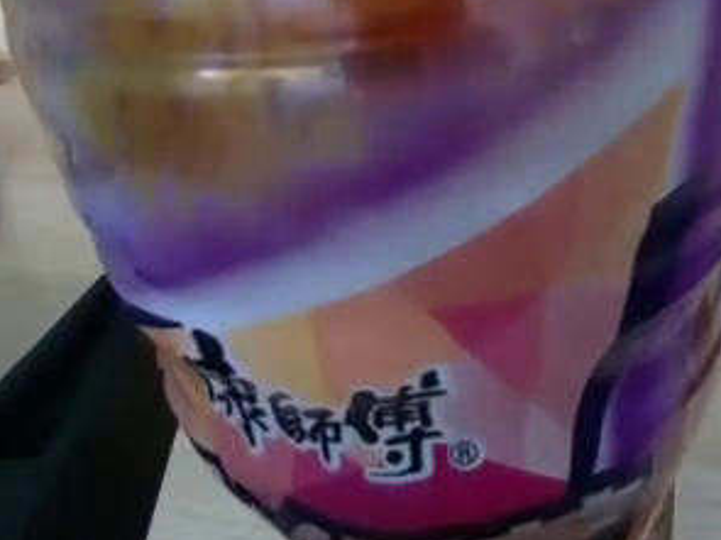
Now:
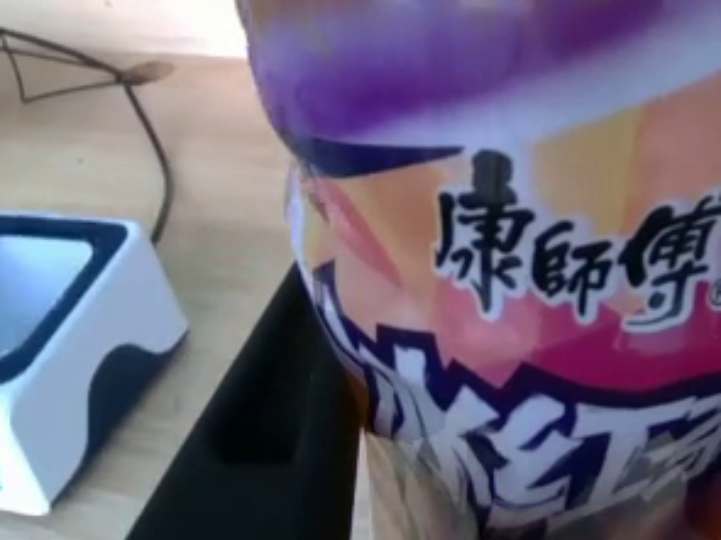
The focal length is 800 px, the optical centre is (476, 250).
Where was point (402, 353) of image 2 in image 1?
on the gripper
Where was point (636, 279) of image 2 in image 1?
moved
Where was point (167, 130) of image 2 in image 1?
out of view
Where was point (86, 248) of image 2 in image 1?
out of view
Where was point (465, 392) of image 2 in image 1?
on the gripper
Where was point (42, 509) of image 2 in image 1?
out of view
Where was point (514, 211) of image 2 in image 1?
moved
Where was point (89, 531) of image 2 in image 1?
out of view
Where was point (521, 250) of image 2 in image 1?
moved
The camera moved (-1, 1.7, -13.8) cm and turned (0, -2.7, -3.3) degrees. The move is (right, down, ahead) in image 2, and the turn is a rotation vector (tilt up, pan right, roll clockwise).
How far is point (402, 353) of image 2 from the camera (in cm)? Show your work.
In image 1: it moves with the camera, so can't triangulate
Estimated depth ≈ 7.8 cm
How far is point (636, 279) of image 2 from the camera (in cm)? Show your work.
In image 1: it moved, so can't triangulate
Estimated depth ≈ 6.8 cm
